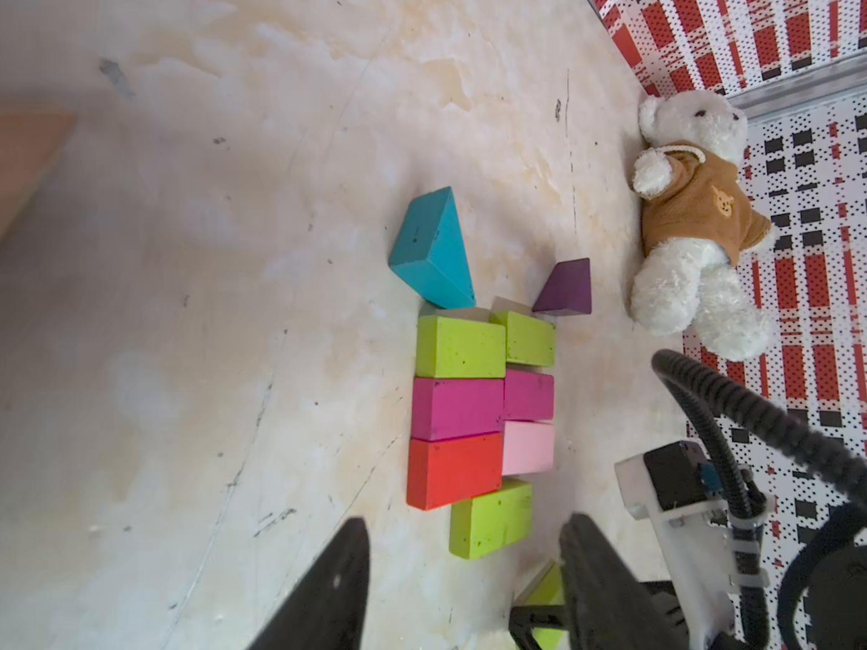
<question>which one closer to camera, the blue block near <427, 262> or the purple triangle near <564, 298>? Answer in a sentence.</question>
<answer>Of the blue block near <427, 262> and the purple triangle near <564, 298>, the lower depth value goes to the blue block.</answer>
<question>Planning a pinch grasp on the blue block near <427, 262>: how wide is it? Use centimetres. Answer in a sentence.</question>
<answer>The physical width of the blue block near <427, 262> comes out to 3.8 cm.</answer>
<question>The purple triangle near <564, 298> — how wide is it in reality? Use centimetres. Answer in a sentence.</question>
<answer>The real-world width of the purple triangle near <564, 298> is close to 3.4 cm.</answer>
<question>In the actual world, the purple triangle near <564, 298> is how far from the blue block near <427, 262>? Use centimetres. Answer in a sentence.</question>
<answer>A string stretched from the purple triangle near <564, 298> to the blue block near <427, 262> would measure 14.3 cm.</answer>
